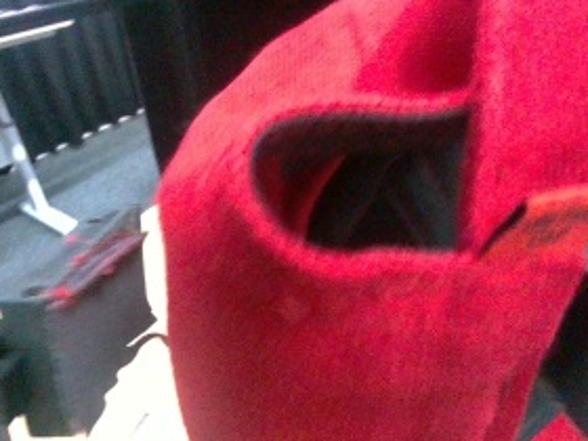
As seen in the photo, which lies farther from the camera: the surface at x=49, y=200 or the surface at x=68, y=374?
Farther: the surface at x=49, y=200
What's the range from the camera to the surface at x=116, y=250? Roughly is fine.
About 0.1 metres from the camera.
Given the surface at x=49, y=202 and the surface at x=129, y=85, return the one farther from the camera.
The surface at x=129, y=85 is more distant.
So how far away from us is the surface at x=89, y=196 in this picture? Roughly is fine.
Close to 1.9 metres.
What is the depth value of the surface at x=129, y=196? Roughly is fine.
Approximately 1.9 metres.
